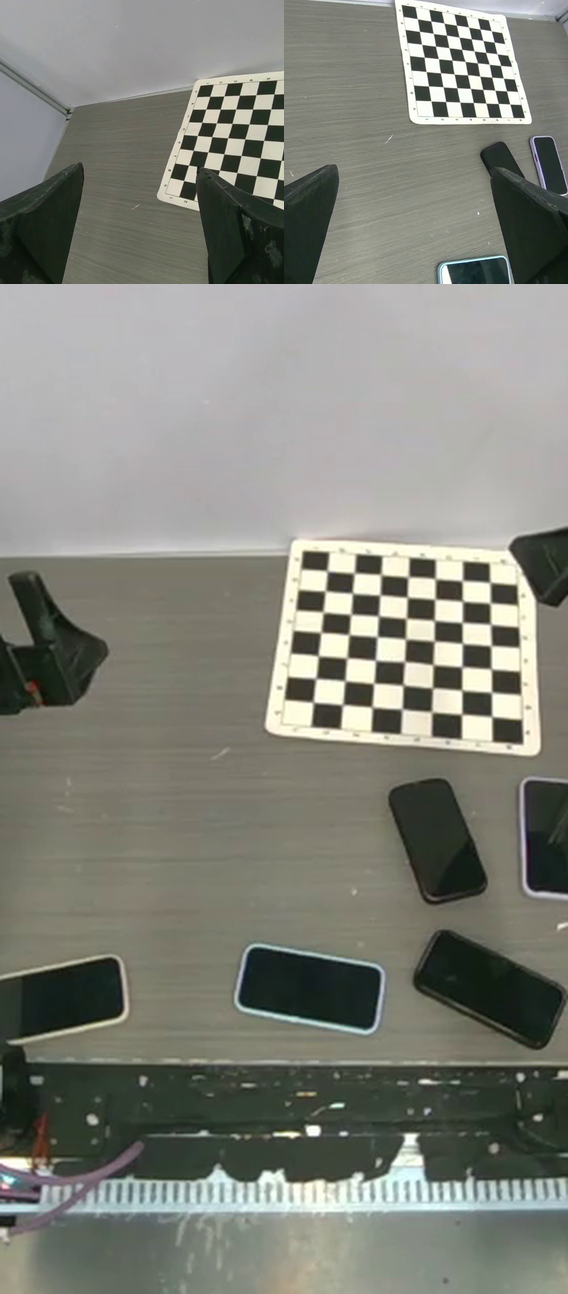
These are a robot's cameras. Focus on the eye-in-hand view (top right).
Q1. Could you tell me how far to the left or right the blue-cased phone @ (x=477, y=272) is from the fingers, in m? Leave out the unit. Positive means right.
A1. 0.115

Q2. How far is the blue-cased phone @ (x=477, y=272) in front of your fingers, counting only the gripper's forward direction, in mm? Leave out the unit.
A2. 43

